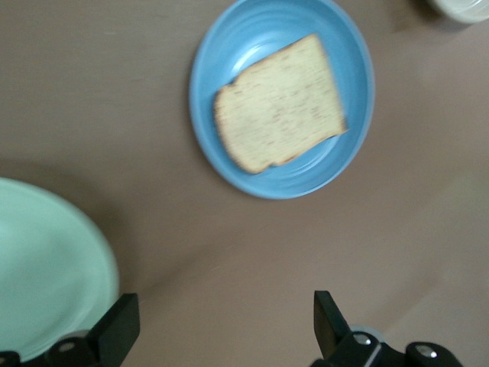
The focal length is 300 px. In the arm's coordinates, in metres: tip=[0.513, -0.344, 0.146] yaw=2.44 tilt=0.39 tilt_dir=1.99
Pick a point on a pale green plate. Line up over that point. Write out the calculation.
Pale green plate: at (59, 282)
Where the gripper would land: (185, 213)
Offset right in the image ≈ -0.118 m
Offset up in the image ≈ -0.046 m
Image right, in the arm's axes = (cos(yaw), sin(yaw)) = (cos(2.44), sin(2.44)) = (-0.764, 0.645)
Image up, in the arm's axes = (-sin(yaw), cos(yaw)) = (-0.645, -0.764)
Move = offset right × image right + offset up × image up = -0.118 × (-0.764, 0.645) + (-0.046) × (-0.645, -0.764) = (0.120, -0.041) m
Goal = tip + move = (0.513, -0.344) + (0.120, -0.041) = (0.633, -0.385) m
Length of the move = √(0.120² + (-0.041)²) = 0.127 m
Lined up already (within 0.02 m)? 0.127 ≥ 0.02, so no
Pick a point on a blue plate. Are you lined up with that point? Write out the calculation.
Blue plate: at (254, 28)
Where the gripper would land: (185, 213)
Offset right in the image ≈ 0.076 m
Offset up in the image ≈ 0.177 m
Image right, in the arm's axes = (cos(yaw), sin(yaw)) = (cos(2.44), sin(2.44)) = (-0.764, 0.645)
Image up, in the arm's axes = (-sin(yaw), cos(yaw)) = (-0.645, -0.764)
Move = offset right × image right + offset up × image up = 0.076 × (-0.764, 0.645) + 0.177 × (-0.645, -0.764) = (-0.172, -0.086) m
Goal = tip + move = (0.513, -0.344) + (-0.172, -0.086) = (0.341, -0.430) m
Length of the move = √((-0.172)² + (-0.086)²) = 0.192 m
Lined up (within 0.02 m)? 0.192 ≥ 0.02, so no
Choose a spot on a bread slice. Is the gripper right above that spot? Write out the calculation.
Bread slice: at (280, 107)
Where the gripper would land: (185, 213)
Offset right in the image ≈ 0.099 m
Offset up in the image ≈ 0.103 m
Image right, in the arm's axes = (cos(yaw), sin(yaw)) = (cos(2.44), sin(2.44)) = (-0.764, 0.645)
Image up, in the arm's axes = (-sin(yaw), cos(yaw)) = (-0.645, -0.764)
Move = offset right × image right + offset up × image up = 0.099 × (-0.764, 0.645) + 0.103 × (-0.645, -0.764) = (-0.142, -0.015) m
Goal = tip + move = (0.513, -0.344) + (-0.142, -0.015) = (0.371, -0.359) m
Length of the move = √((-0.142)² + (-0.015)²) = 0.143 m
Lined up (within 0.02 m)? 0.143 ≥ 0.02, so no
